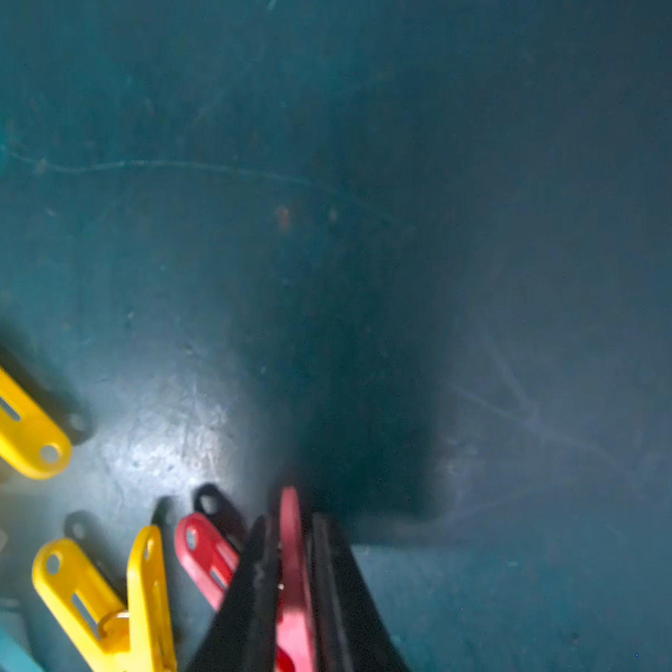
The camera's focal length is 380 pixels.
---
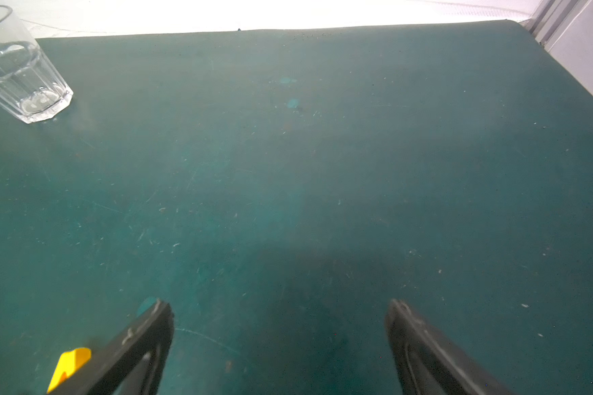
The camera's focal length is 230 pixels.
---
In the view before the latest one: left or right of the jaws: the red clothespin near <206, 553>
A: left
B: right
A

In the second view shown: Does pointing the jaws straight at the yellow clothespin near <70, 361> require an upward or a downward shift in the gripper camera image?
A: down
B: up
A

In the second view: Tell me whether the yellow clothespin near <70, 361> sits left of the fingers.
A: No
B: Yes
B

